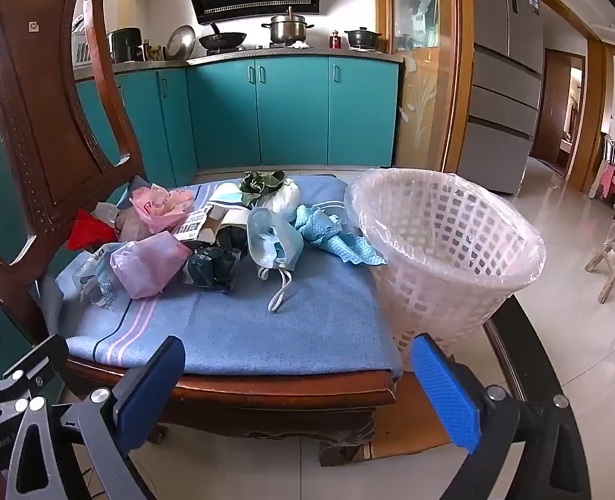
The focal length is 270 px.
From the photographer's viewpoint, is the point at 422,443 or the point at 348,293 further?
the point at 422,443

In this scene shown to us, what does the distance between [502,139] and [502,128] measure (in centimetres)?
7.7

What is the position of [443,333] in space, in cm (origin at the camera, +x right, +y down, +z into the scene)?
(17.5, 10.6, 30.5)

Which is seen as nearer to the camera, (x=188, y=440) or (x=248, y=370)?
(x=248, y=370)

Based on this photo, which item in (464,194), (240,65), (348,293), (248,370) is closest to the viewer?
(248,370)

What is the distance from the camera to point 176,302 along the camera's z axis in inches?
10.18

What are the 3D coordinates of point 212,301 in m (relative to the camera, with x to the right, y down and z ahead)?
(-0.096, 0.052, 0.259)

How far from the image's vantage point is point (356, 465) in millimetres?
432

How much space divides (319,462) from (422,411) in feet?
0.88

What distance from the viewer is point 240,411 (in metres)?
0.21

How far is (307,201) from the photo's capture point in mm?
418

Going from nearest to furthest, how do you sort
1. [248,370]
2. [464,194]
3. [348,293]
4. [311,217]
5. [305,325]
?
[248,370]
[305,325]
[348,293]
[311,217]
[464,194]

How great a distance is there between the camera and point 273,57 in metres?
1.24

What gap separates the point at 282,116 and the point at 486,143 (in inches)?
51.19

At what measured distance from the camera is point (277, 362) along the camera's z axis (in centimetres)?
20.3

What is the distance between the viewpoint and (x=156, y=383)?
0.07 metres

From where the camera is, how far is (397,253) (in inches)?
9.99

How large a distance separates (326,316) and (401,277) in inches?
3.94

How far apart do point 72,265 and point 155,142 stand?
0.97 m

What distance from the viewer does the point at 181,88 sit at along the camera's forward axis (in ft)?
3.98

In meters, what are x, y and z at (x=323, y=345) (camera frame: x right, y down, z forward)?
(0.014, 0.080, 0.217)

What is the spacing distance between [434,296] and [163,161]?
131.7 centimetres
